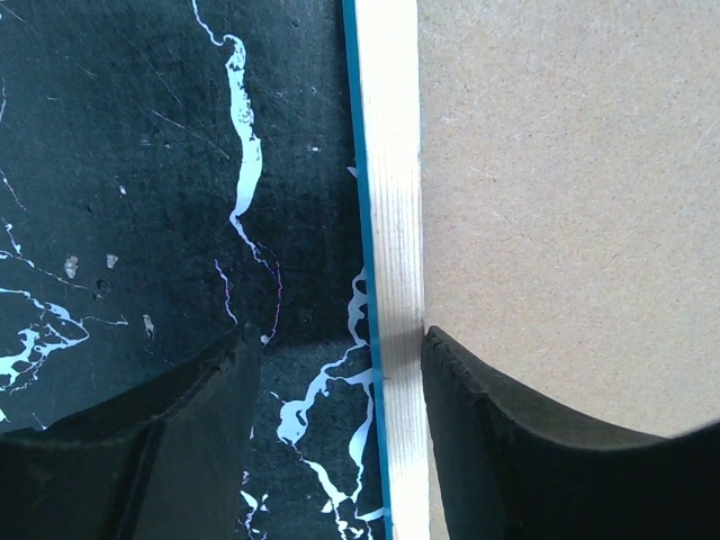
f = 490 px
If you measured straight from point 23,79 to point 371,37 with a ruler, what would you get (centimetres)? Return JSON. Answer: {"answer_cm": 9.0}
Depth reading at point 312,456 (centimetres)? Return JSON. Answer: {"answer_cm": 18.9}
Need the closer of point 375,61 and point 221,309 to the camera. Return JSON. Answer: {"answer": "point 375,61"}
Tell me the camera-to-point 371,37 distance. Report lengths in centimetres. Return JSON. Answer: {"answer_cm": 12.7}
